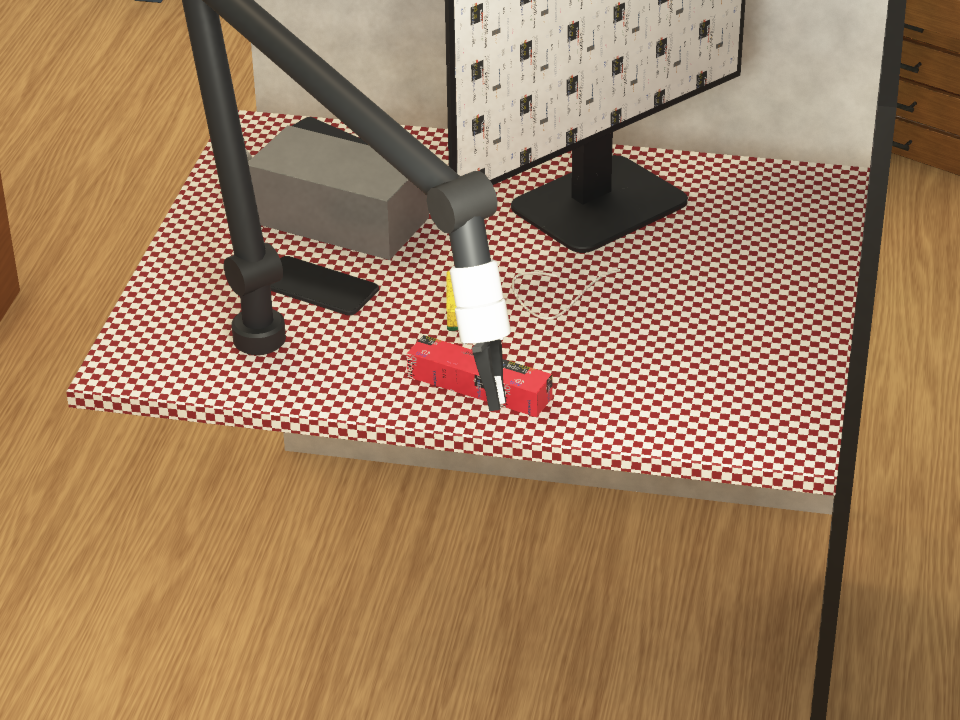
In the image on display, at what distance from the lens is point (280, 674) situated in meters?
3.626

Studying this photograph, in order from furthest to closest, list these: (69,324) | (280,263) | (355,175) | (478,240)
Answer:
(69,324), (355,175), (280,263), (478,240)

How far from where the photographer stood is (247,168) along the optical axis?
281.7 cm

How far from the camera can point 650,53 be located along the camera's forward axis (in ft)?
10.248

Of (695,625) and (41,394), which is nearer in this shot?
(695,625)

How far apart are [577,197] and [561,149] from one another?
123mm

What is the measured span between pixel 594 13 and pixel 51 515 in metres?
1.516

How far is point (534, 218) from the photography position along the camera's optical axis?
10.406ft

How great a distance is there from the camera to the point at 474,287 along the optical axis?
2.431 metres

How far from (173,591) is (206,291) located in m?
0.898

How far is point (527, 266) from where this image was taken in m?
3.092

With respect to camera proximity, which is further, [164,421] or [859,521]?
[164,421]

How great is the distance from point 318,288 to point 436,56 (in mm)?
644

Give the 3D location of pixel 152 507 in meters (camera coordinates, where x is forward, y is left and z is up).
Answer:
(3.968, 0.587, -0.264)

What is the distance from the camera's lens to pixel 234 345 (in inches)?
115.89

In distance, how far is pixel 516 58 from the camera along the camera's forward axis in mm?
2954

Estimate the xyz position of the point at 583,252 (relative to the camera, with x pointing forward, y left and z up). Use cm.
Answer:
(311.5, -14.6, 15.1)
